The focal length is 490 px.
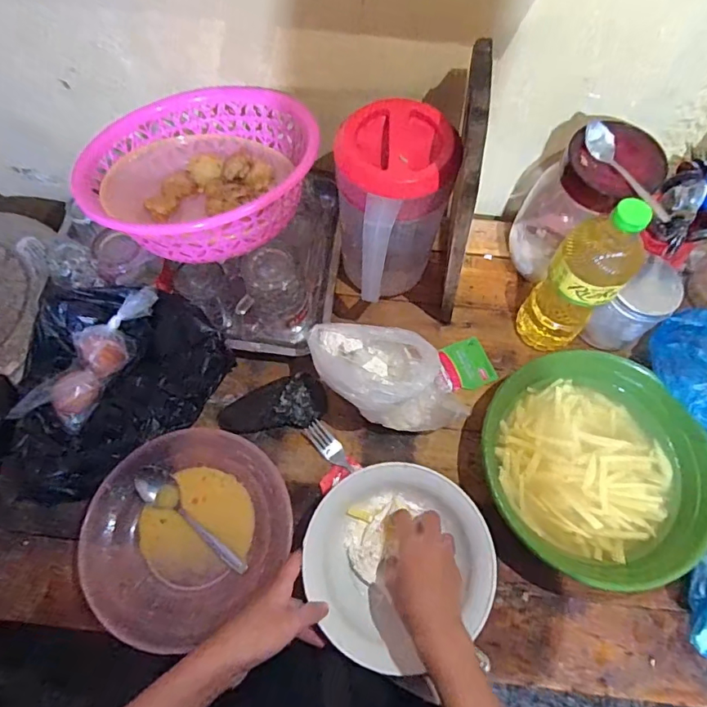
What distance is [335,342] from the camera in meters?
0.568

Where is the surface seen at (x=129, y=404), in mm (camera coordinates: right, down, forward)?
(-263, 59, 579)

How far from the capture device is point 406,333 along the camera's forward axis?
0.548 meters

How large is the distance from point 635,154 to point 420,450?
41.0 cm

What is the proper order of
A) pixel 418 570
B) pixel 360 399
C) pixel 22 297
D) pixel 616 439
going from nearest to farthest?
pixel 418 570 → pixel 360 399 → pixel 616 439 → pixel 22 297

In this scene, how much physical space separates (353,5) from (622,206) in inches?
13.21

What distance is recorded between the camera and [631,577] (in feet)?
1.642

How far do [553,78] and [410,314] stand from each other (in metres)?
0.324

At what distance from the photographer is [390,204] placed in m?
0.471

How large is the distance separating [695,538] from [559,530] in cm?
12.8

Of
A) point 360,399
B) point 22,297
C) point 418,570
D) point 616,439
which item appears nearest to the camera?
point 418,570

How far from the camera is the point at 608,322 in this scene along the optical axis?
63.3 centimetres

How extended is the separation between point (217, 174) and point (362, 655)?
0.567m

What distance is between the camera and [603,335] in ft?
2.105

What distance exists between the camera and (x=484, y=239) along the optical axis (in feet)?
2.368

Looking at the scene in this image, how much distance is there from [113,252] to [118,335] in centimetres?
10.3

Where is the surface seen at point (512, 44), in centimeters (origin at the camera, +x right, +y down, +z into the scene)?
(17.0, -33.0, 51.5)

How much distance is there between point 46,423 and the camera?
569 mm

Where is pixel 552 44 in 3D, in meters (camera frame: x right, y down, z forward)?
(0.211, -0.328, 0.512)

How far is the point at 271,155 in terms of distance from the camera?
0.627m

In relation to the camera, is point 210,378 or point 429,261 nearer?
point 210,378

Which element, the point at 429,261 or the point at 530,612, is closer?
the point at 530,612

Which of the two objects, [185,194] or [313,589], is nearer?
[313,589]
